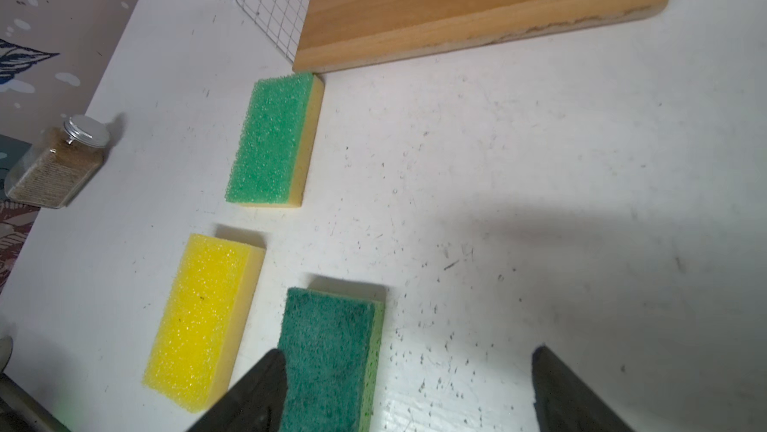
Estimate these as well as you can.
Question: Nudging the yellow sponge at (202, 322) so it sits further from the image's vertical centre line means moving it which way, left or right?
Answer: left

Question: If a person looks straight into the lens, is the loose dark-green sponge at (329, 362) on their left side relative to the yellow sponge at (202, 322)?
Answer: yes

